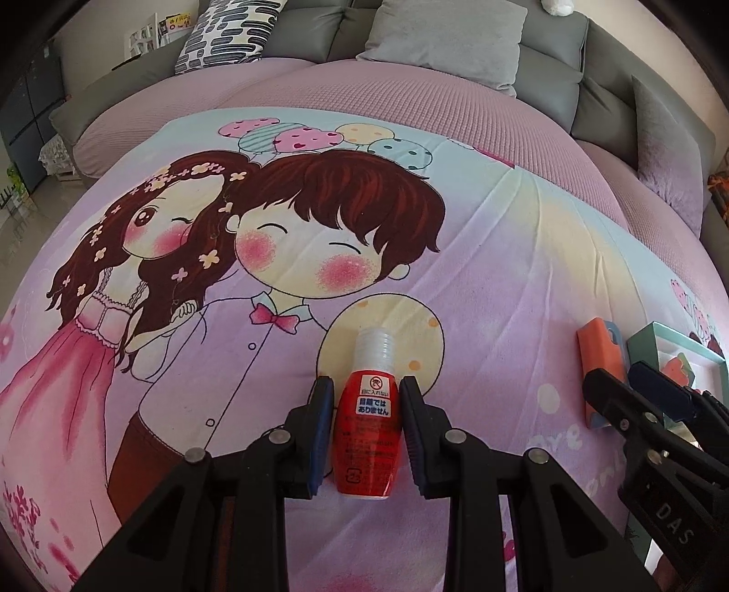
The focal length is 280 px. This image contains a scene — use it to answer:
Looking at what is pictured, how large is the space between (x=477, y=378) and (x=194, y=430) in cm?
13.7

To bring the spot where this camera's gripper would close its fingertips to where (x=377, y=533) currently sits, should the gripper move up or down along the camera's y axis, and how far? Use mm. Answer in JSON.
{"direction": "down", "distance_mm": 56}

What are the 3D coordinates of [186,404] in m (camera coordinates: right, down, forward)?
(-0.083, 0.042, 0.107)

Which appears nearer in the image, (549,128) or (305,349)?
(305,349)

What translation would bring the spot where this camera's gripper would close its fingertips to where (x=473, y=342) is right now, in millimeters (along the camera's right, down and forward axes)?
(58, -20, 7)

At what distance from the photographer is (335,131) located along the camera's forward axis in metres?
0.23

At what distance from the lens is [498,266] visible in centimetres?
16.1

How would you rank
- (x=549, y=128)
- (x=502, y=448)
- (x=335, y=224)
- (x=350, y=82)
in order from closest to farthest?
1. (x=502, y=448)
2. (x=335, y=224)
3. (x=350, y=82)
4. (x=549, y=128)

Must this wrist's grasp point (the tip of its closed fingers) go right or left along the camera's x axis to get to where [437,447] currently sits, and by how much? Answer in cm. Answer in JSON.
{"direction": "right", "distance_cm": 2.2}

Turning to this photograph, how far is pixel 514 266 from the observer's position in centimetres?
16.3

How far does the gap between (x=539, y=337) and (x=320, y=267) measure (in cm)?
13.3

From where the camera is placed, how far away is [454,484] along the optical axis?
6.2 cm

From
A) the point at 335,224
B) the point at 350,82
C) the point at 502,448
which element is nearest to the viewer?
the point at 502,448

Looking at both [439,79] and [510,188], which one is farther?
[439,79]

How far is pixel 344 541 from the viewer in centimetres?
8.7

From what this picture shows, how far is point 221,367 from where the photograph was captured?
0.391ft

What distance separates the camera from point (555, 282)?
161 millimetres

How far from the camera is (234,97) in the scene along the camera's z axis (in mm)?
342

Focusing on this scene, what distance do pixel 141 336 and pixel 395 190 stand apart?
0.19 meters

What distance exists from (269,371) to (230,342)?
0.03 metres

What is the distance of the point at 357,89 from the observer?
33.7 centimetres

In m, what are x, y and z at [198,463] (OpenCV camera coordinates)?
(-0.046, 0.042, 0.060)

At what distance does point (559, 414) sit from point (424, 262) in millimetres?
119

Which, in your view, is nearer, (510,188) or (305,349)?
(305,349)

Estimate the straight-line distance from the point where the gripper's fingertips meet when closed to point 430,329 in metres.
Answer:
0.04

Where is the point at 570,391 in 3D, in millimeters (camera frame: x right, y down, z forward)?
(121, 46, 127)

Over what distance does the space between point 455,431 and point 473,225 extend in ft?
0.48
